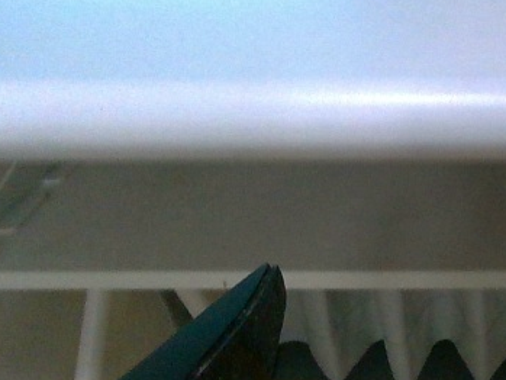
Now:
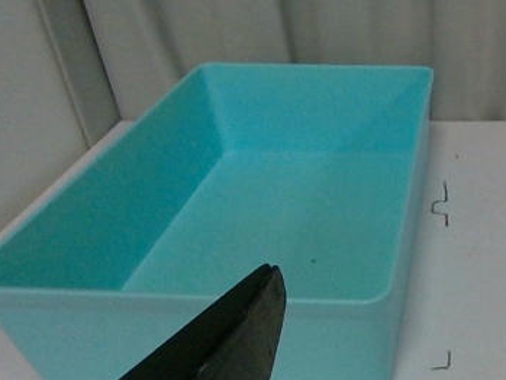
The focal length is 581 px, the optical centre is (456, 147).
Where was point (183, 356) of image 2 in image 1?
on the gripper
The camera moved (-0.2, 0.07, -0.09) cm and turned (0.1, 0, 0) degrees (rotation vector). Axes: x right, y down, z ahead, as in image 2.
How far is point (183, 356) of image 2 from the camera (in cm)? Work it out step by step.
Same point in image 1: it moves with the camera, so can't triangulate
Depth by eye ~ 7.5 cm
